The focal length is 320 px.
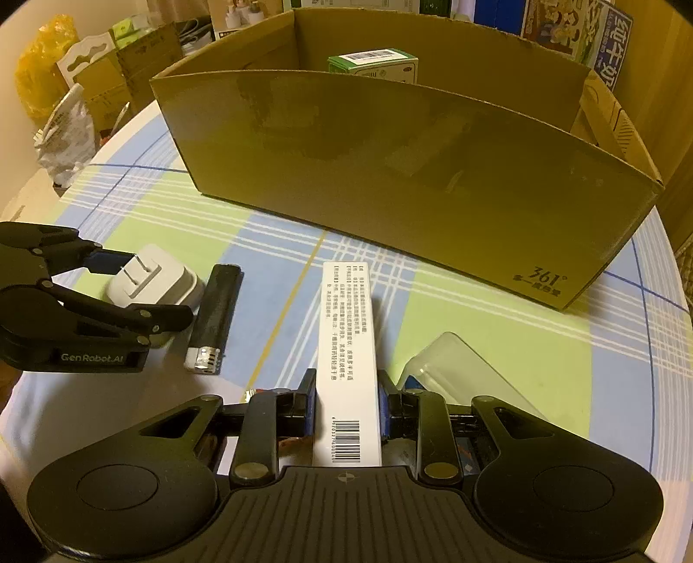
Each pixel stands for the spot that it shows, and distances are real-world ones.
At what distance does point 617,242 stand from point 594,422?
121mm

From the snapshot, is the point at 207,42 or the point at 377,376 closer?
the point at 377,376

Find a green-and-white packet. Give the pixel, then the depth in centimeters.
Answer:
(373, 63), 17.0 centimeters

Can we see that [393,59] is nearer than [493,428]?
No

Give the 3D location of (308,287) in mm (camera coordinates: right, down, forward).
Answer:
(-26, -8, 226)

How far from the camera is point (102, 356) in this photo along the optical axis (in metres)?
0.12

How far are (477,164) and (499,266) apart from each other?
8.1 cm

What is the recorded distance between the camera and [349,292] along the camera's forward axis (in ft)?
0.51

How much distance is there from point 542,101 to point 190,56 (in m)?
0.34

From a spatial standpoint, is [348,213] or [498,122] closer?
[498,122]

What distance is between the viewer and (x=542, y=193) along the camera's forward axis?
138mm

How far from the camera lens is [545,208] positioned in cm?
14.4

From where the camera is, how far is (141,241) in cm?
25.8

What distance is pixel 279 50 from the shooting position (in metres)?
0.28

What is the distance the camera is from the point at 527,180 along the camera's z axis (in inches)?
5.38

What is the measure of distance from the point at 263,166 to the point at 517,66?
27.0 cm

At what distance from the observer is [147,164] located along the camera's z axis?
32.5cm

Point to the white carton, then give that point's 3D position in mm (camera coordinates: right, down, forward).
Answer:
(347, 355), at (1, 23, 131)

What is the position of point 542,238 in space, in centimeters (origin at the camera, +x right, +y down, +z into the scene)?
(11.5, -3.5, 16.2)
